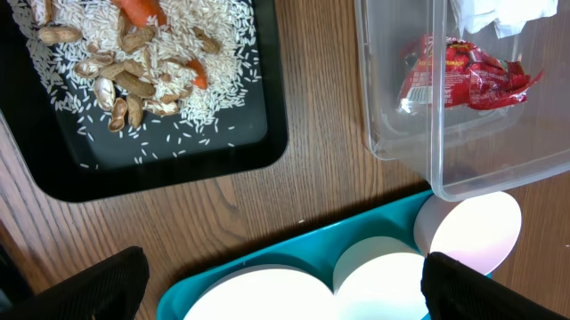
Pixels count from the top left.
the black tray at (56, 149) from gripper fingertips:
22 cm
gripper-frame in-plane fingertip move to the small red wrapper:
right 19 cm and up 2 cm
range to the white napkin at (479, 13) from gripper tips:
27 cm
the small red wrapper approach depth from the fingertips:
21 cm
